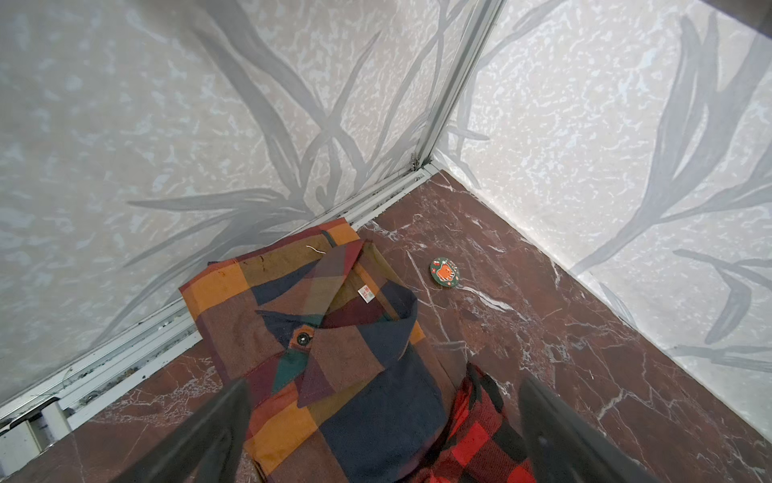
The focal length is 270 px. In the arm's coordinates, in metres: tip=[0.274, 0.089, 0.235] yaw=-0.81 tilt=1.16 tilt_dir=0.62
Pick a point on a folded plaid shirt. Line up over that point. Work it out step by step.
Folded plaid shirt: at (334, 318)
Spot straight below the gripper: (313, 443)
Gap right in the picture ~ 0.005 m
Gap up in the picture ~ 0.106 m
Picture right, in the arm's axes = (cos(yaw), sin(yaw)) = (cos(-0.81), sin(-0.81)) = (0.689, -0.724)
Picture up, in the arm's axes = (-sin(yaw), cos(yaw)) = (0.724, 0.689)
Move = gap right * picture right + gap up * picture up = 0.005 * (0.689, -0.724) + 0.106 * (0.724, 0.689) = (0.080, 0.069) m
New position = tip + move = (0.274, 0.089) + (0.080, 0.069) = (0.354, 0.158) m
Length of the move = sqrt(0.080**2 + 0.069**2) = 0.106 m
Already lined up (within 0.02 m)? 0.106 >= 0.02, so no
